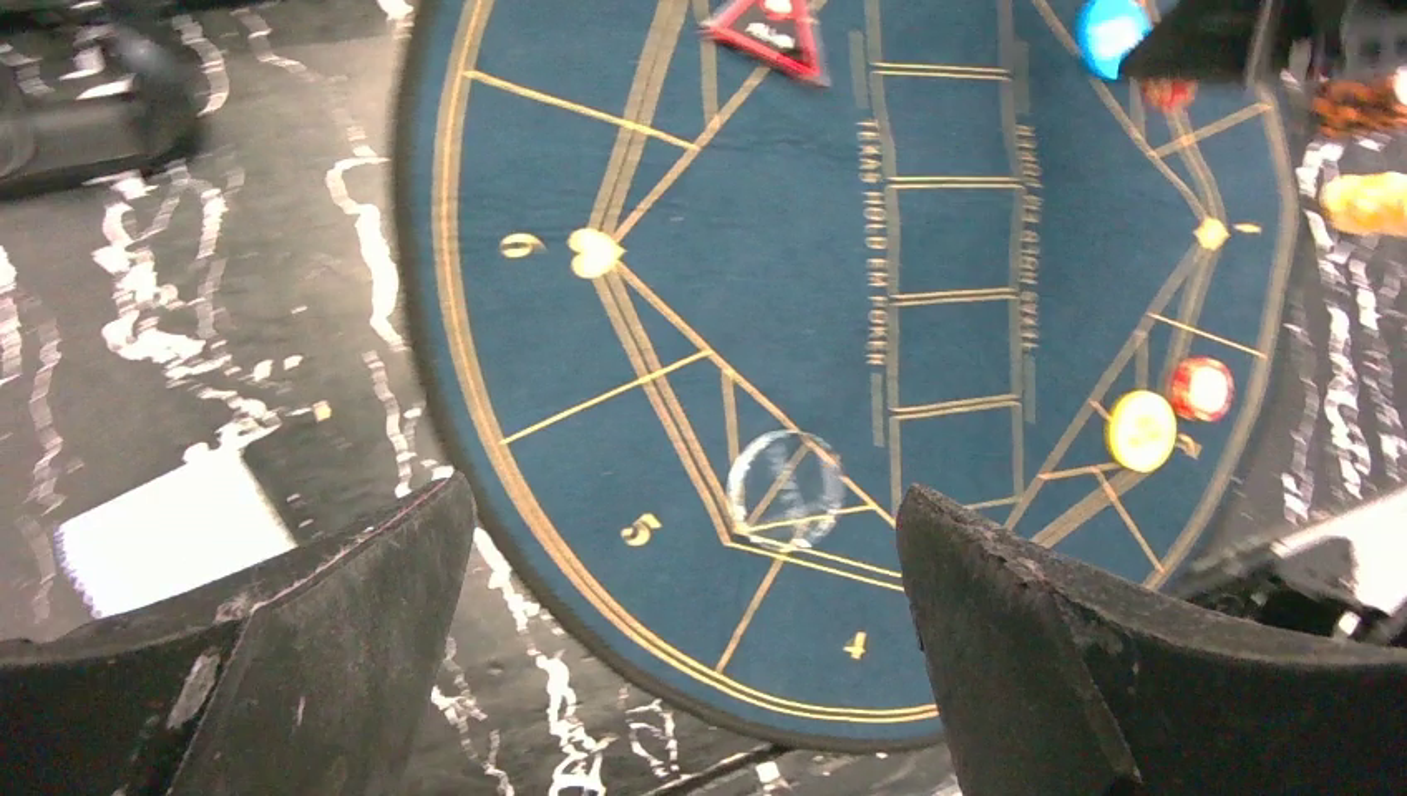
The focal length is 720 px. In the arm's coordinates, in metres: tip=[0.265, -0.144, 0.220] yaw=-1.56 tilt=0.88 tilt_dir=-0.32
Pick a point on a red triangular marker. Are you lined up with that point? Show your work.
Red triangular marker: pixel (769, 37)
Spot straight below the gripper: (527, 420)
Offset right in the picture ≈ 0.116 m
Offset up in the picture ≈ 0.188 m
Picture right, in the arm's axes = (cos(yaw), sin(yaw)) = (cos(-1.56), sin(-1.56)) = (0.011, -1.000)
Picture up, in the arm's axes = (-sin(yaw), cos(yaw)) = (1.000, 0.011)
Move = offset right · picture right + offset up · picture up = 0.116 · (0.011, -1.000) + 0.188 · (1.000, 0.011) = (0.189, -0.114) m
New position = tip + move = (0.265, -0.144) + (0.189, -0.114) = (0.454, -0.258) m
Distance to move = √(0.189² + (-0.114)²) = 0.221 m
Lined up (within 0.02 m)? 0.221 ≥ 0.02, so no
